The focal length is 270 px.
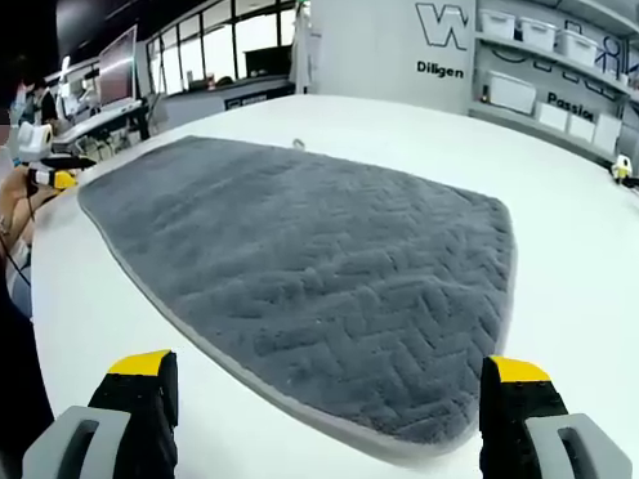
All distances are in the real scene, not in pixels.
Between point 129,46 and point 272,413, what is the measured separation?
35.60 inches

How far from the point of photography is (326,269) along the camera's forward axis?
22.2 cm

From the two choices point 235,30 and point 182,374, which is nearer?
point 182,374

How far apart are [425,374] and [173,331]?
0.176m

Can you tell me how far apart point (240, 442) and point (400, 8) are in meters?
3.013

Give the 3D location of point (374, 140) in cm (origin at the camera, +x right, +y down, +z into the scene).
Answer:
(11.1, -19.9, 51.9)

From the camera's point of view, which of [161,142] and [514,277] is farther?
[161,142]

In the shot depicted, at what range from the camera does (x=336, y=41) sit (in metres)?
2.289

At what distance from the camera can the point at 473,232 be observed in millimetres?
253

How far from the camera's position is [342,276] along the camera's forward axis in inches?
8.46

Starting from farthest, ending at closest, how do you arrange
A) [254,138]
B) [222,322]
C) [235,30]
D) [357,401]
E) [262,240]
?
[235,30] → [254,138] → [262,240] → [222,322] → [357,401]

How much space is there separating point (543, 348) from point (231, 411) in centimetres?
22.1

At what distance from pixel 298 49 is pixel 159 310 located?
2822 mm

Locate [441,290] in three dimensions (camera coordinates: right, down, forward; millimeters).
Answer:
(94, 40, 195)

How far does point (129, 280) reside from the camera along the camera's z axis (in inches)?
8.54

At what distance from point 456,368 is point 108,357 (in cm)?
24.6

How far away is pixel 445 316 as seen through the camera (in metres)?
0.175

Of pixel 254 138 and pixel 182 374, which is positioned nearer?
pixel 182 374

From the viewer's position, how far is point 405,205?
30.2 cm

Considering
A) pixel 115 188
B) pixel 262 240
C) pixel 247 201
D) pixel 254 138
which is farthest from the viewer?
pixel 254 138

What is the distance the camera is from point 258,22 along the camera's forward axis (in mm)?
3159

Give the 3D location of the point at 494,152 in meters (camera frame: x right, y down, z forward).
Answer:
(0.390, -0.193, 0.497)

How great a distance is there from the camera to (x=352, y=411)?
127 mm
